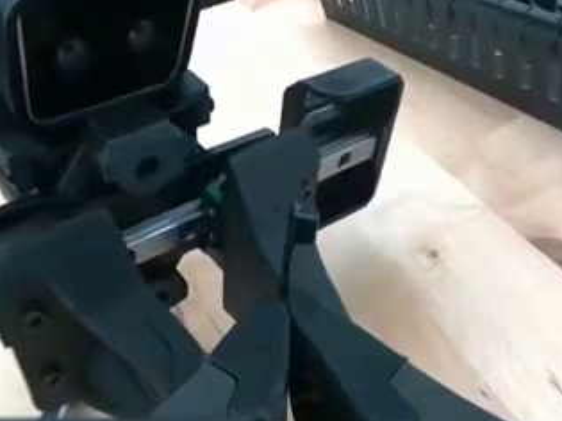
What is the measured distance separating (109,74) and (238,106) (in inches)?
7.83

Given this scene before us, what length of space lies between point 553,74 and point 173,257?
6.36 inches

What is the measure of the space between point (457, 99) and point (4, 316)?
222 mm

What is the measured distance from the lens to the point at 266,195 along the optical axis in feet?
0.484

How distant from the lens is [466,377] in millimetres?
179

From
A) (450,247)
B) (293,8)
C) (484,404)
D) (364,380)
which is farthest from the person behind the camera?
(293,8)

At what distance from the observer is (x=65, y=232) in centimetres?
12.5

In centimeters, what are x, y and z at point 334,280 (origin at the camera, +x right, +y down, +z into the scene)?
(1.9, 2.6, 22.0)

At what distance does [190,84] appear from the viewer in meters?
0.161

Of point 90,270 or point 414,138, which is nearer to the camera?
point 90,270

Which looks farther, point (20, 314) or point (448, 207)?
point (448, 207)

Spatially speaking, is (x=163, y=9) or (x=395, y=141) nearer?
(x=163, y=9)

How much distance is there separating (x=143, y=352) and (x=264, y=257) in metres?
0.038

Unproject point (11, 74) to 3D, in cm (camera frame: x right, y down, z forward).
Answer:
(-5.8, -2.9, 11.9)

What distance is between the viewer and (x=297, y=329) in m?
0.087

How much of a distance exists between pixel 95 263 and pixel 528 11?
0.617ft

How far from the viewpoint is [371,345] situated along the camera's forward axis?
3.18 inches

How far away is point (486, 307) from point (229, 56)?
0.248 metres

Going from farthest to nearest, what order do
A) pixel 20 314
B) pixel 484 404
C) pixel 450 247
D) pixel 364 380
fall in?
1. pixel 450 247
2. pixel 484 404
3. pixel 20 314
4. pixel 364 380

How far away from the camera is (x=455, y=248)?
0.214 meters

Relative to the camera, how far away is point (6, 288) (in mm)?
118

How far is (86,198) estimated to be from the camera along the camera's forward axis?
14.5 cm

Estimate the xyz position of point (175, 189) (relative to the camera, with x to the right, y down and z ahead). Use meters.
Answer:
(-0.030, -0.006, 0.160)
